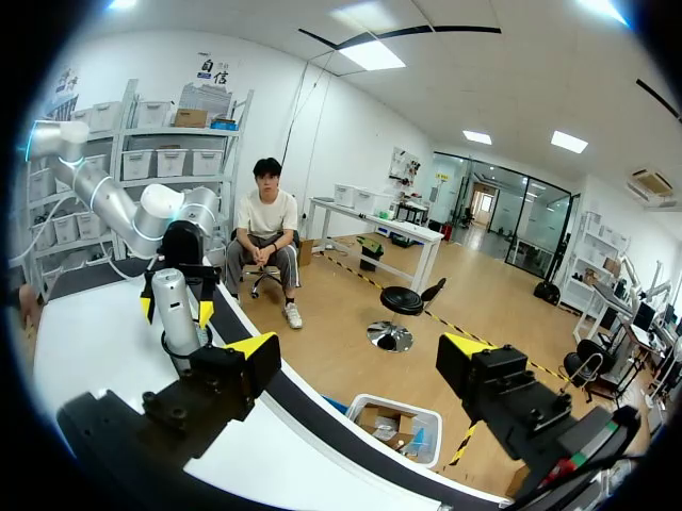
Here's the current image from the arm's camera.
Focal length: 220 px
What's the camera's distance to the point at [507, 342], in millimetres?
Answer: It's 1758 millimetres away.
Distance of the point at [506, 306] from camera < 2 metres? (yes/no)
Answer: no
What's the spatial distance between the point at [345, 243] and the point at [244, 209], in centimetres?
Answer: I get 240.2 centimetres.
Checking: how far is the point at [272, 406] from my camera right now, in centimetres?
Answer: Around 27.7 centimetres.
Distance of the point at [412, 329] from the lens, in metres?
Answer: Roughly 1.856 metres from the viewpoint.
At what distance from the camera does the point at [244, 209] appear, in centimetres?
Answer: The camera is 149.8 centimetres from the point at [244, 209].
